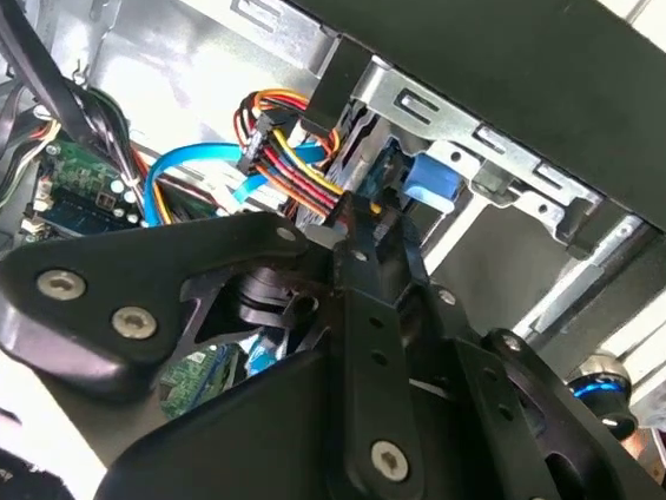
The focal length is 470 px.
The actual distance between the point at <444, 323> and the point at <364, 283> is close to 2.3 centimeters.
Comparing the point at <321, 498> and the point at <308, 300>, the more distant object is the point at <308, 300>.
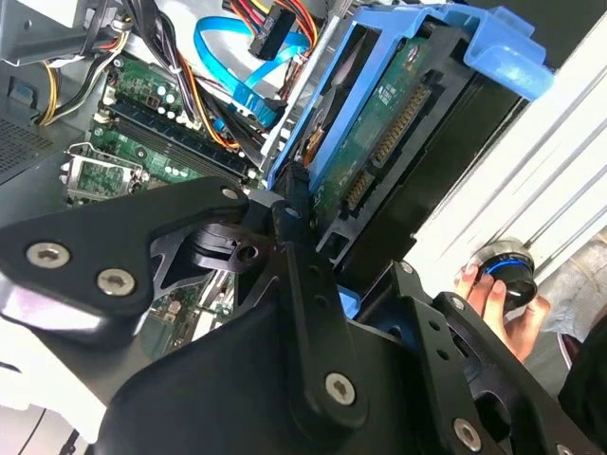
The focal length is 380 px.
The actual distance between the point at <20, 286> and the point at <235, 227> is close to 5.3 centimeters.
Comparing the point at <178, 235> and the point at <365, 133>, the more distant object is the point at <365, 133>.
